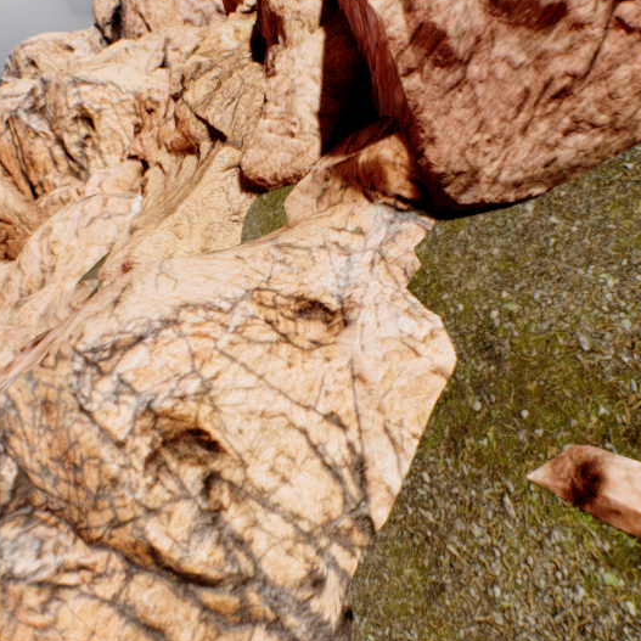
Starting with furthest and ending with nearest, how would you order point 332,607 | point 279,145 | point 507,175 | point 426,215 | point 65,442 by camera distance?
point 279,145
point 426,215
point 507,175
point 332,607
point 65,442

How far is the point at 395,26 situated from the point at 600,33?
193 cm

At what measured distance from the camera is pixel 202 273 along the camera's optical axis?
14.0 feet

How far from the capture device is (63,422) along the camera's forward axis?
10.9ft

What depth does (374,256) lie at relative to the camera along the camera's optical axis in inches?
183

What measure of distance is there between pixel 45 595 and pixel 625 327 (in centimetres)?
505

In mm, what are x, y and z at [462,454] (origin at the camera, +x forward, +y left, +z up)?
(3624, -1250, -1169)

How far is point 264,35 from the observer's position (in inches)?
286

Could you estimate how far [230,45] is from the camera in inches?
303

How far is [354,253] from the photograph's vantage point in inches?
185

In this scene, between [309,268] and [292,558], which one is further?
[309,268]

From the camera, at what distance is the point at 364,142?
5117mm

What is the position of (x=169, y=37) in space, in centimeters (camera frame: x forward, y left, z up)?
(5095, 2129, 3999)

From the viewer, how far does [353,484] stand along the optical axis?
392 cm

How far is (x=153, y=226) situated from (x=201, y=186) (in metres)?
1.48

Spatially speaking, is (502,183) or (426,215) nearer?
(502,183)

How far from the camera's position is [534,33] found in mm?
3559

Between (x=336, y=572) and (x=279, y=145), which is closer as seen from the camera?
(x=336, y=572)

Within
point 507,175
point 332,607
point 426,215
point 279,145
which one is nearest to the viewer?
point 332,607

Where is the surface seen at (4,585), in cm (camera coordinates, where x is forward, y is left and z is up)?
(317, 256, -213)

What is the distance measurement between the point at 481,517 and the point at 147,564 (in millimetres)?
2727

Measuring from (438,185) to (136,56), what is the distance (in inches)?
2529

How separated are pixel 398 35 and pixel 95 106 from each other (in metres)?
44.3
